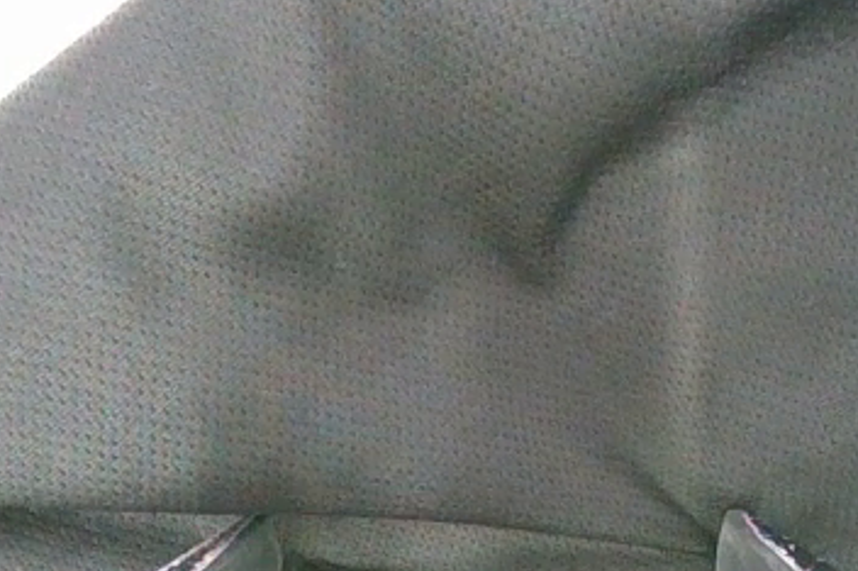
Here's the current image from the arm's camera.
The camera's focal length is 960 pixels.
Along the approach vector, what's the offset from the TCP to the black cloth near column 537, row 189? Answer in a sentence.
Along the tool axis, the black cloth near column 537, row 189 sits beyond the tool tip by 27 millimetres.
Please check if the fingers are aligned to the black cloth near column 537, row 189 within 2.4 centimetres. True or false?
false
